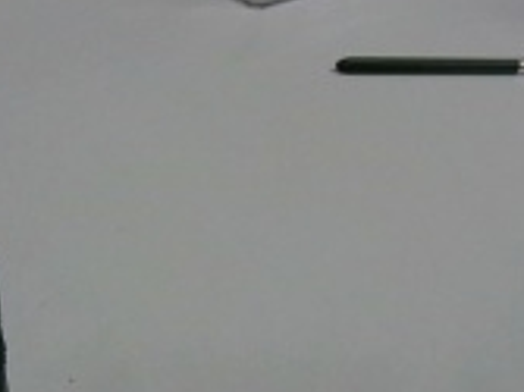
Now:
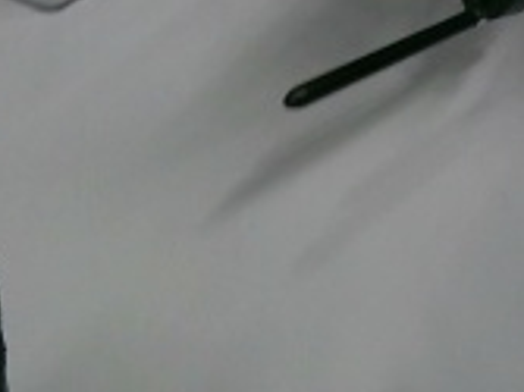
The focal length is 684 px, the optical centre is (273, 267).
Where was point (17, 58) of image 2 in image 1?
[225, 34]
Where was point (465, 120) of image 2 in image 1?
out of view
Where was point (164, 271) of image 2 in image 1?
[336, 188]
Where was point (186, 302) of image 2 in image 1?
[352, 212]
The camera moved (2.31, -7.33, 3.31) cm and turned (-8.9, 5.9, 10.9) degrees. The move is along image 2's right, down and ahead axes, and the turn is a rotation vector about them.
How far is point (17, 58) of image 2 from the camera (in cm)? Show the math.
Match in image 1: (225, 34)
Lens distortion: small
Corrected for the turn = (225, 34) rotated by (8.9, -5.9, -10.9) degrees = (90, -75)
Shift in y = -75 - 58 = -133 px
Pixels from centre = -75 - 267 = -342 px
Depth = (focal length * move down - pixels from centre * move ahead) / shift = (684 * (-7.33) - (-342) * 3.31) / (-133) = (-5013.72 - (-1132.02)) / (-133) = -3881.7 / (-133) = 29.2 cm
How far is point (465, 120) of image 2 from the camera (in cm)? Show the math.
Match in image 1: out of view, so can't triangulate
Estimated depth ≈ 28.7 cm
